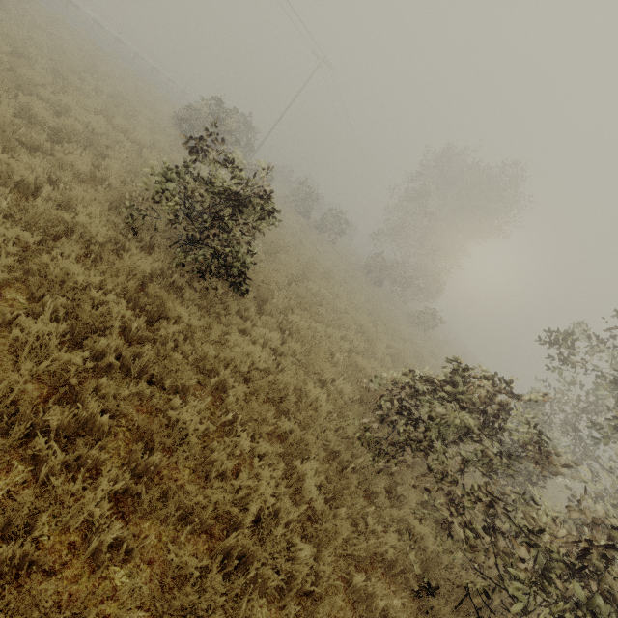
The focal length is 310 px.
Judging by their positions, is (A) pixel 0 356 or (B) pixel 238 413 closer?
(A) pixel 0 356

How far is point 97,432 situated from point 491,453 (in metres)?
5.70

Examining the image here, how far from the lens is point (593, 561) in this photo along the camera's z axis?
11.1 ft

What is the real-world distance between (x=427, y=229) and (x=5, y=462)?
31.8m

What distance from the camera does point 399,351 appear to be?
1407 cm

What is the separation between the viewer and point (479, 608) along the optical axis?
4566 mm

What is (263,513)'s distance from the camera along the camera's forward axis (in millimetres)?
3688

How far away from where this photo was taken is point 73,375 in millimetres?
3434

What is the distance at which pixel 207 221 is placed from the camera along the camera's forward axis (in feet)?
17.3

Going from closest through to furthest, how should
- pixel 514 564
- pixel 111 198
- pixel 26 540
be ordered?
pixel 26 540, pixel 514 564, pixel 111 198

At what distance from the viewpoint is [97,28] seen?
1108 inches

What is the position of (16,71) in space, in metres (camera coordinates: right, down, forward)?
(-7.83, -6.35, 8.28)

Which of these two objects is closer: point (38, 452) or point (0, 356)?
point (38, 452)

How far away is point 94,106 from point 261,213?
8.10m

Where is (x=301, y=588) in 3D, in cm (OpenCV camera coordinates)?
(-8, 310, 343)

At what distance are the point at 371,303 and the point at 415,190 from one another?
12.7 m

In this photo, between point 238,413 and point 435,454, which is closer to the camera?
point 238,413

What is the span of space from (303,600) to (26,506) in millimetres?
2978

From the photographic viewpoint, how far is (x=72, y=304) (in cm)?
381

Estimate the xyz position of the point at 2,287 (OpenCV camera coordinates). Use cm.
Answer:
(-380, -27, 383)

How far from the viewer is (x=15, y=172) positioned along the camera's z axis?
16.3ft

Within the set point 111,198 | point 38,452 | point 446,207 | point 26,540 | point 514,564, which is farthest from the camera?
point 446,207

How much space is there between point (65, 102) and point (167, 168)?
5996 mm
